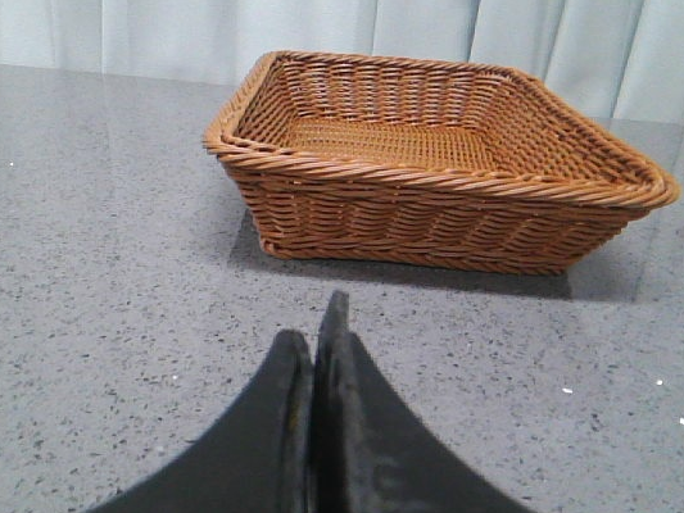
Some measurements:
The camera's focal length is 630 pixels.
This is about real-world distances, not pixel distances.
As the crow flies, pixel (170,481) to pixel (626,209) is 0.29 m.
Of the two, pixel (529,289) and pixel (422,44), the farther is pixel (422,44).
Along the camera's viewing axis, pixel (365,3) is 0.72 m out.
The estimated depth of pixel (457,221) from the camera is 0.32 m.
